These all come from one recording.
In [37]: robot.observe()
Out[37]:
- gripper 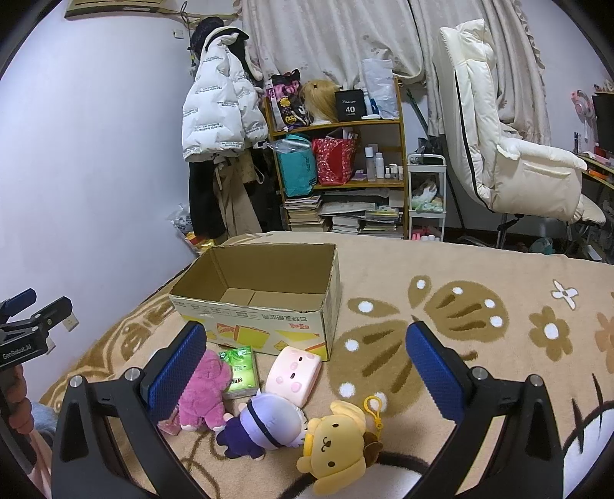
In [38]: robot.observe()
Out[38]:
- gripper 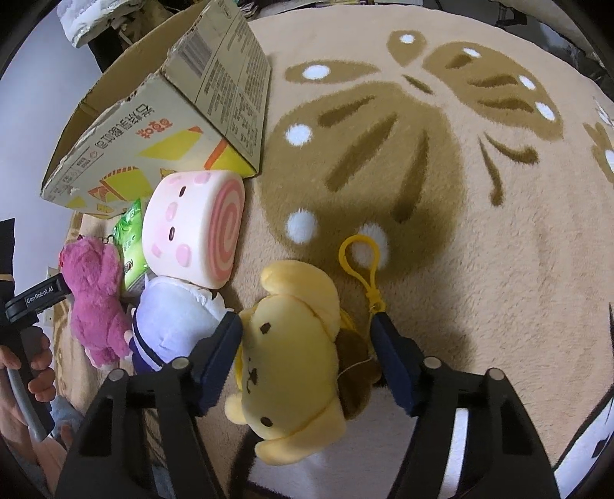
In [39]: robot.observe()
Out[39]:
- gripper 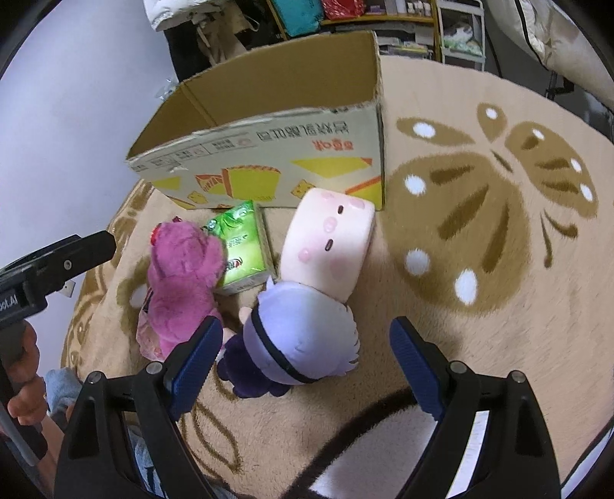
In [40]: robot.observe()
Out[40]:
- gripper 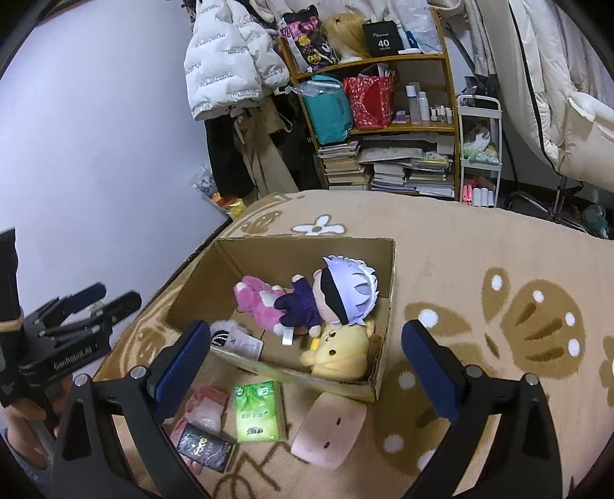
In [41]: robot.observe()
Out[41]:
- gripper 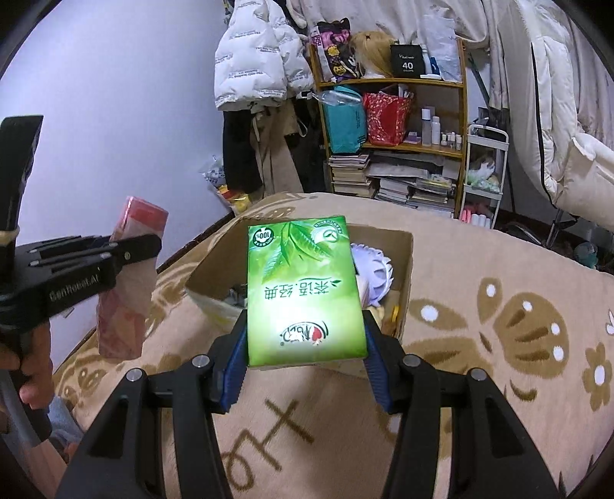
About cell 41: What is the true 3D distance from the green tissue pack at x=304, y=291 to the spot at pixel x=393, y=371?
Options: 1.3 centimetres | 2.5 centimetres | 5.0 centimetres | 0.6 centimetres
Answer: 5.0 centimetres
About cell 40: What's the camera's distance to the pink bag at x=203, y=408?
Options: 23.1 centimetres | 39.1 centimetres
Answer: 23.1 centimetres
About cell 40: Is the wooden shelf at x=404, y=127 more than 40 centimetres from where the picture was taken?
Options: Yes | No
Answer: Yes
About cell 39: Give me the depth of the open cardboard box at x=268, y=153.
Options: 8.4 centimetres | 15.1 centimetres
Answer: 15.1 centimetres
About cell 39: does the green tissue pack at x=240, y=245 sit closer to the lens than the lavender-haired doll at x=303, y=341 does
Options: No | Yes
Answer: No
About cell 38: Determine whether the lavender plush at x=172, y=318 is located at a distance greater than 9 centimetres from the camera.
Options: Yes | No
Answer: Yes
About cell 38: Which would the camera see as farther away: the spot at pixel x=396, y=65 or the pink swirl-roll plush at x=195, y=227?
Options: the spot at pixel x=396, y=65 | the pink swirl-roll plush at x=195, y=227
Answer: the spot at pixel x=396, y=65
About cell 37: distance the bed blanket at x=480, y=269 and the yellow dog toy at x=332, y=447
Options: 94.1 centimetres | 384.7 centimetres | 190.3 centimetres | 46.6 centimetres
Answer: 46.6 centimetres
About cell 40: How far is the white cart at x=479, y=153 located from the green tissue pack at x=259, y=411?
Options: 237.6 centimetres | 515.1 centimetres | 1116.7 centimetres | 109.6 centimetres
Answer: 109.6 centimetres
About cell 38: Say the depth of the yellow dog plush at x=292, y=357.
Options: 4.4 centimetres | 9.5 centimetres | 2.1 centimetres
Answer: 9.5 centimetres
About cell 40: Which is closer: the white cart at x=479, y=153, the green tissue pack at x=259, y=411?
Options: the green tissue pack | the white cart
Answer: the green tissue pack
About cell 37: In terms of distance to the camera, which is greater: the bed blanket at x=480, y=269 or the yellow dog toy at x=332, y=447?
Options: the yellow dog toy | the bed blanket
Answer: the bed blanket
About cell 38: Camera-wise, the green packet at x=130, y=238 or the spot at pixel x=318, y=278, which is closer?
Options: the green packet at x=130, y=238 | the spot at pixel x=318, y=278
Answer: the spot at pixel x=318, y=278
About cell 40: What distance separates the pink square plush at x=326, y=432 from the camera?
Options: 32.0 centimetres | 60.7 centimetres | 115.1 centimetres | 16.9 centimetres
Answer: 16.9 centimetres
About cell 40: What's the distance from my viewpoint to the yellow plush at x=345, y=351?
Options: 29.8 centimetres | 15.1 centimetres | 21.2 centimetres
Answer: 21.2 centimetres
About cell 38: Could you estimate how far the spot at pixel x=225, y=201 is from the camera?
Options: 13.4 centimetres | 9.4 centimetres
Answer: 13.4 centimetres
